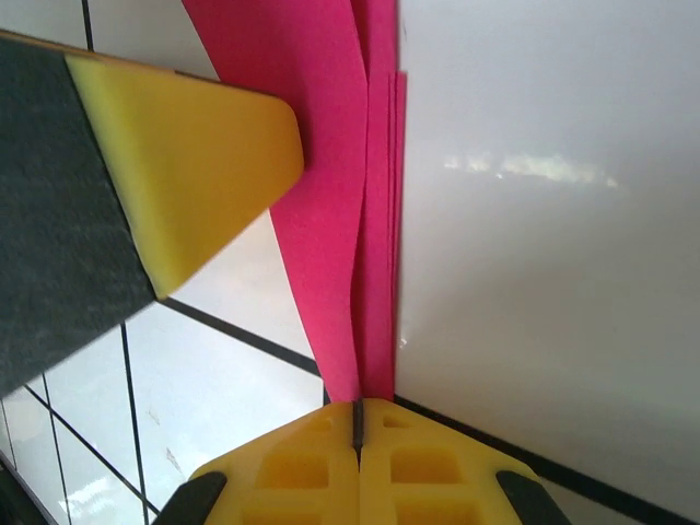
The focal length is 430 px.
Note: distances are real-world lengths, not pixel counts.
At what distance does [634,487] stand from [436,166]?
0.059 metres

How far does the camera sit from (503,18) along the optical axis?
63 millimetres

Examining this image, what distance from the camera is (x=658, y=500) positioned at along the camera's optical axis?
64mm

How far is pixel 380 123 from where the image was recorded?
0.076m

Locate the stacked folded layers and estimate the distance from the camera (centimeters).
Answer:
(365, 219), 8.3 centimeters

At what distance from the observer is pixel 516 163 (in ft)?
0.217

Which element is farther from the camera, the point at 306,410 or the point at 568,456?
the point at 306,410

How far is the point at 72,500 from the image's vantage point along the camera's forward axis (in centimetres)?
25.2

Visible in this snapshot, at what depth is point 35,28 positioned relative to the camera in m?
0.153

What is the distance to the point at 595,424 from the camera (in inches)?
2.65

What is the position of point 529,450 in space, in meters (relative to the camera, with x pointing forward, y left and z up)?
(0.075, -0.031, -0.032)

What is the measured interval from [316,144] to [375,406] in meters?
0.053

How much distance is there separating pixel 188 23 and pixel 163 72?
54mm

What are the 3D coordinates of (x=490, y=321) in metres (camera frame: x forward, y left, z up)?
(0.074, -0.024, -0.009)

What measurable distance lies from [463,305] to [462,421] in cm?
2.3

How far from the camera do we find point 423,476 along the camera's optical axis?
7.2 cm

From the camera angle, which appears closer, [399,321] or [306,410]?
[399,321]

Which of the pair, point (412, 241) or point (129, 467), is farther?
point (129, 467)
